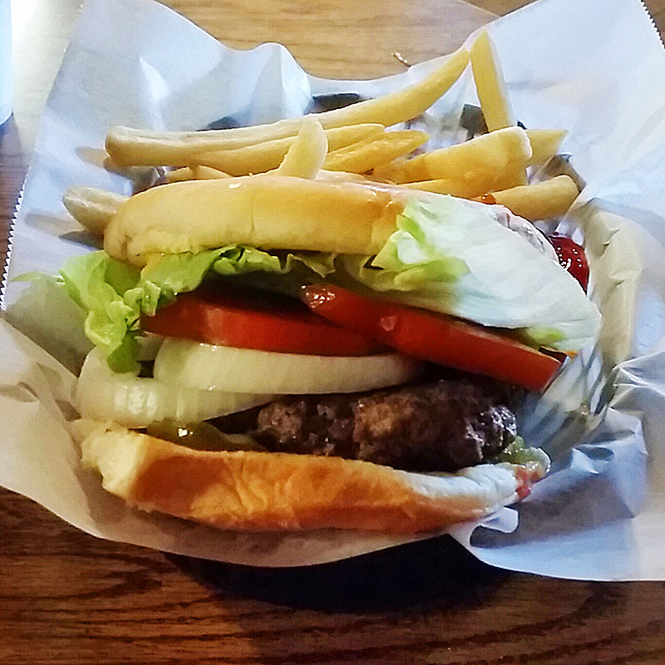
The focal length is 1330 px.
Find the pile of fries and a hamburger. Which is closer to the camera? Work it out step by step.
Pile of fries: pixel (363, 148), depth: about 39.7 cm
Hamburger: pixel (318, 353), depth: about 31.9 cm
Depths: 31.9 < 39.7
Closer to the camera: hamburger
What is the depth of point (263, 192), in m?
0.314
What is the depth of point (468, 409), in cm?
31.8
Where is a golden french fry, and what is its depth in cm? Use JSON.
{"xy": [243, 136], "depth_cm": 41.1}
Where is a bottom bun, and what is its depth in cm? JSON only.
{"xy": [292, 487], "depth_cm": 30.3}
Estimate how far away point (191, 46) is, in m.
0.473
